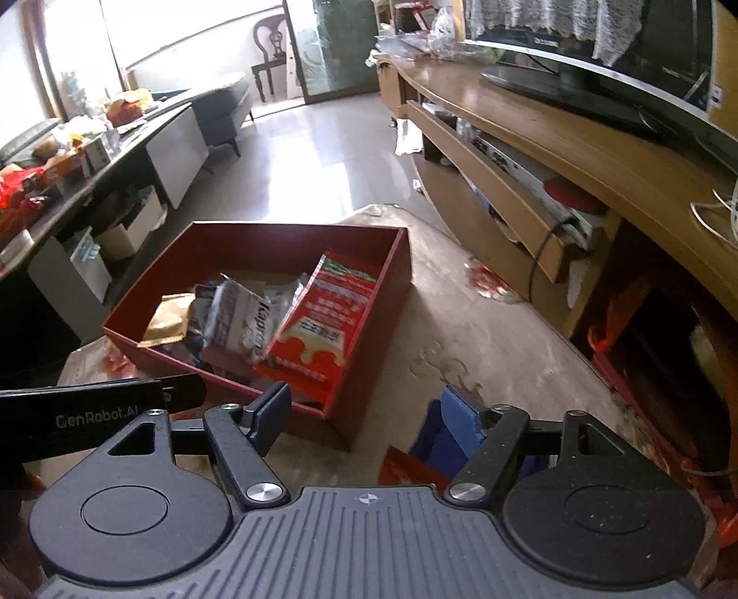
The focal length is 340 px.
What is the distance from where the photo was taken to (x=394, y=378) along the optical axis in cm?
28.1

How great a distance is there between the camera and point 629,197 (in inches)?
8.84

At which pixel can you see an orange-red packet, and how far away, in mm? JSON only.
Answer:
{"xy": [406, 466], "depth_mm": 212}

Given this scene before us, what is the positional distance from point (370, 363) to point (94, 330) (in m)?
0.657

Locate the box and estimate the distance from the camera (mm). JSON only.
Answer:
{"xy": [383, 323], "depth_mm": 275}

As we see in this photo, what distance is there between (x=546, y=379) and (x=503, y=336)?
5.6cm

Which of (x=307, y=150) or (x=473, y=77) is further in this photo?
(x=307, y=150)

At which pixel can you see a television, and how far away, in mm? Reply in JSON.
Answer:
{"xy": [600, 92], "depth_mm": 474}

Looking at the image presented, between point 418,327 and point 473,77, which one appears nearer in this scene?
point 418,327

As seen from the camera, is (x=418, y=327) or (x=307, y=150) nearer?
(x=418, y=327)

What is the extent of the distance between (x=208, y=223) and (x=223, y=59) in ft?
11.434

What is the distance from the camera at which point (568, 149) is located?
11.85 inches

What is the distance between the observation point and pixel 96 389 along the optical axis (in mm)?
140

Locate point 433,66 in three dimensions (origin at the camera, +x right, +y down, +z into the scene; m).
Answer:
(0.186, -0.708, 0.796)

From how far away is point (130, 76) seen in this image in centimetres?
230.7

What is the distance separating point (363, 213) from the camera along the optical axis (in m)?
0.443

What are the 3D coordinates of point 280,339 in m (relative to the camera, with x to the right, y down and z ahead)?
(-0.063, 0.020, 0.240)

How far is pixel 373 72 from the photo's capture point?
2238 millimetres

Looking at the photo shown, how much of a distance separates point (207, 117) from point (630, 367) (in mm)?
1809

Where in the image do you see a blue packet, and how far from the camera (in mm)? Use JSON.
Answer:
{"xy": [438, 438], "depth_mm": 234}

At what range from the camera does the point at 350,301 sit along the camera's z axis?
10.66 inches
